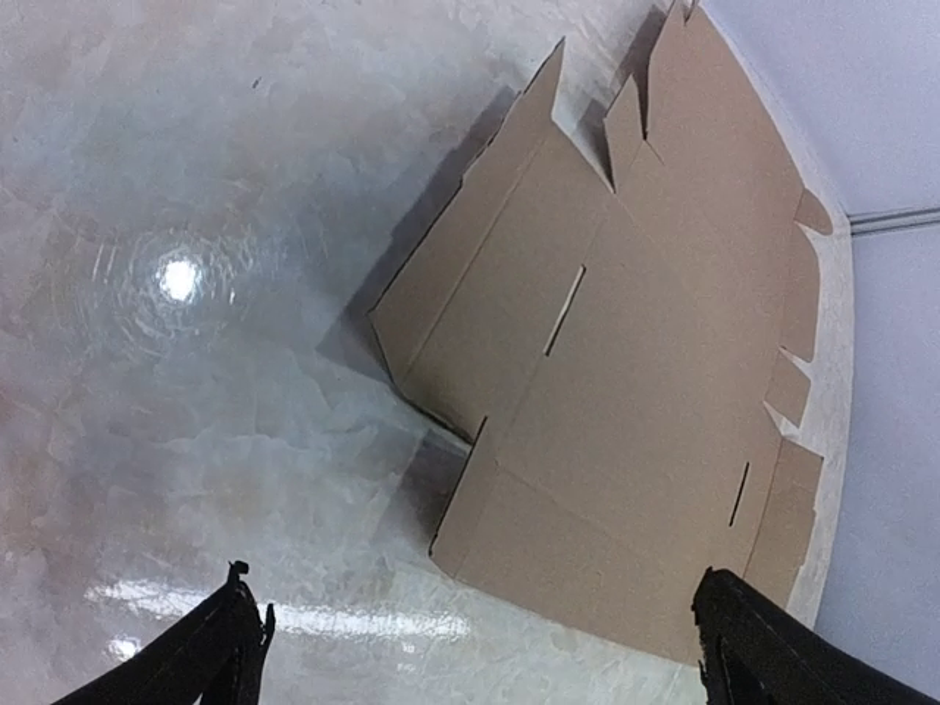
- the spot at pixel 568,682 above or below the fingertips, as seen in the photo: below
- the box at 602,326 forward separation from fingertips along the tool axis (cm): 20.7
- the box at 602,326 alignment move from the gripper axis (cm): right: 7.5 / down: 2.8
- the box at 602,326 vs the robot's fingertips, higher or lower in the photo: higher
